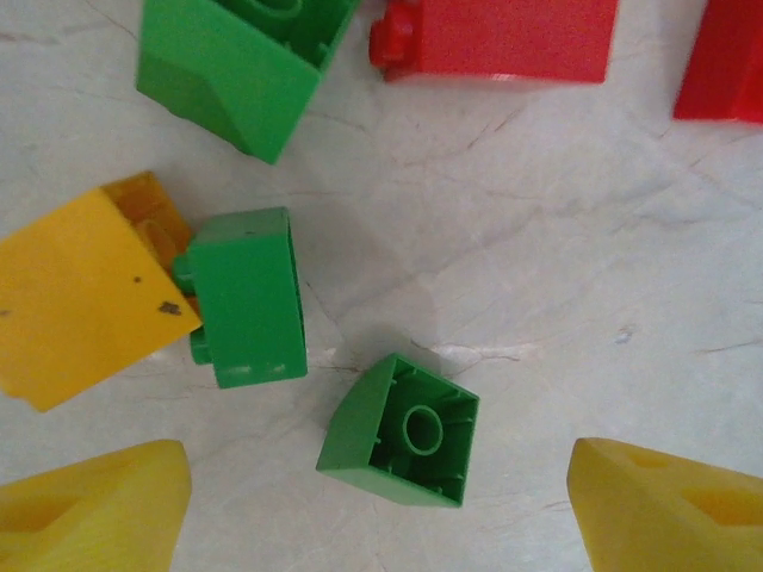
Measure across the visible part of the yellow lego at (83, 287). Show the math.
Real span: about 3.2 cm
Edge pixels: (45, 217), (126, 365)
Span in the image = sqrt((126 - 45)^2 + (365 - 217)^2) = 169 px
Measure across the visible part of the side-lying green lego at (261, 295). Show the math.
Real span: about 2.0 cm
Edge pixels: (198, 305), (299, 290)
Span in the image = sqrt((299 - 198)^2 + (305 - 290)^2) = 102 px
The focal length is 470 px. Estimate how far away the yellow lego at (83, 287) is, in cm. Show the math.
Depth = focal length * real span / span in the image = 470 * 3.2 / 169 = 8.9 cm
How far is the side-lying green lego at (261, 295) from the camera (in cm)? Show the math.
Depth = focal length * real span / span in the image = 470 * 2.0 / 102 = 9.2 cm
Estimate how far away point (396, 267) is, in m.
0.130
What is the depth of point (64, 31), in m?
0.099
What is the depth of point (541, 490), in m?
0.168
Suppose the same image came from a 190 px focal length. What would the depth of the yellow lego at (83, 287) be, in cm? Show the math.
Depth = focal length * real span / span in the image = 190 * 3.2 / 169 = 3.6 cm
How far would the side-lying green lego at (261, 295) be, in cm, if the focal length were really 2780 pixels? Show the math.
Depth = focal length * real span / span in the image = 2780 * 2.0 / 102 = 54.5 cm
